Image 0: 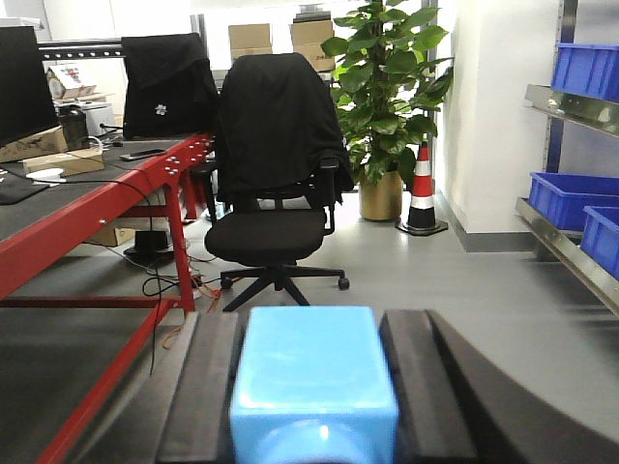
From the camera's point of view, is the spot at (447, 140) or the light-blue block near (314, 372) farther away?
The spot at (447, 140).

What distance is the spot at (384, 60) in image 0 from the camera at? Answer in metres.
Approx. 2.67 m.

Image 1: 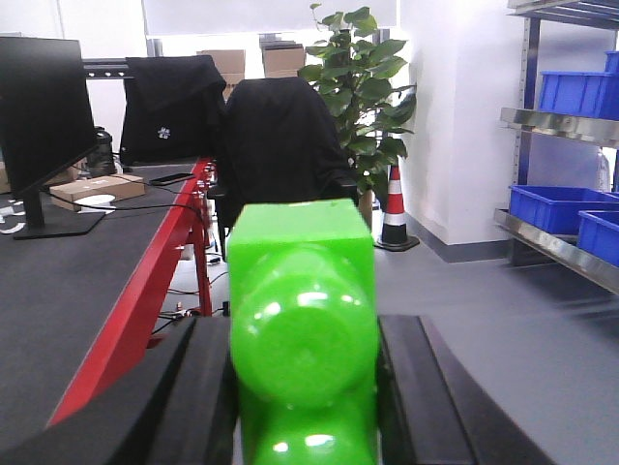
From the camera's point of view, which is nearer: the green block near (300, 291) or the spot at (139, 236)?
The green block near (300, 291).

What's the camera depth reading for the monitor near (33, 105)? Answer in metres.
Approx. 1.08 m.

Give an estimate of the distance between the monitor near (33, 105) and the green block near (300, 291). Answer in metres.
Approx. 1.19 m.

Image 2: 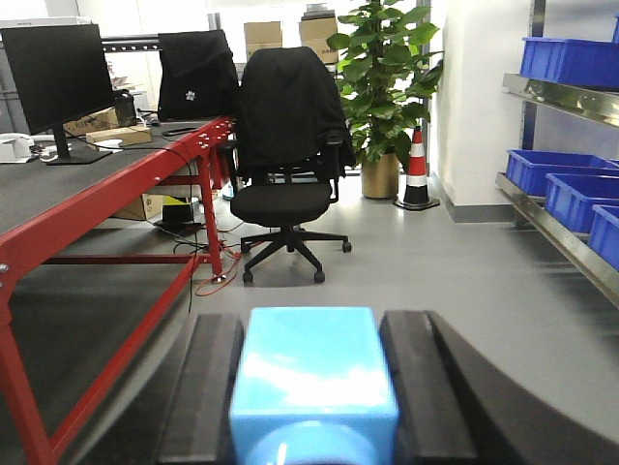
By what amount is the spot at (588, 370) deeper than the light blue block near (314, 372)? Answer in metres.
Approx. 1.54 m.

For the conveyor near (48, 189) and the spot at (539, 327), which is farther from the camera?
The spot at (539, 327).

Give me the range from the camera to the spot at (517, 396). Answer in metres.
Approx. 0.08 m.

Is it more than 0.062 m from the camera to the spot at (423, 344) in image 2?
Yes.

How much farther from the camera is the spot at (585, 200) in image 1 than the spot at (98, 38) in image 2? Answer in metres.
0.53 m.

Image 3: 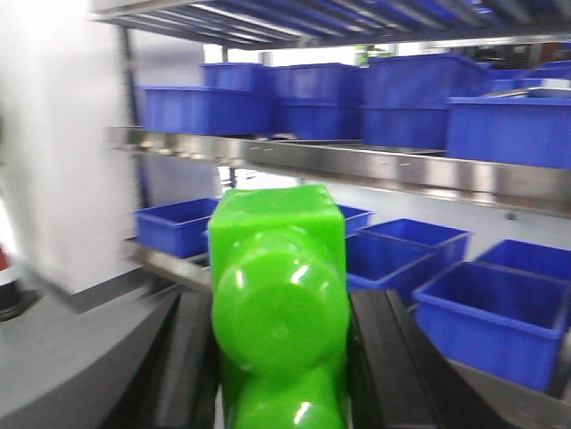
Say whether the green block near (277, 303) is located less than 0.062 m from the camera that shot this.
No.

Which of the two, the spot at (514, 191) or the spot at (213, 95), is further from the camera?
The spot at (213, 95).

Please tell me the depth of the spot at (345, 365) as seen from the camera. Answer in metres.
Approx. 0.10 m.

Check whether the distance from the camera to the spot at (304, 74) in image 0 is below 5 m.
Yes.

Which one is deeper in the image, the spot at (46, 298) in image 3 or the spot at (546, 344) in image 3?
The spot at (46, 298) in image 3.

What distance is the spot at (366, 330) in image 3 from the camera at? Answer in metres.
Approx. 0.10 m.

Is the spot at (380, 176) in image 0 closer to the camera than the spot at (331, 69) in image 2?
Yes.

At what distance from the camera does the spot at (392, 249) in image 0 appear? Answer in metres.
Approx. 2.58 m.

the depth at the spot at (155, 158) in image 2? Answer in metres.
Approx. 1.75 m.

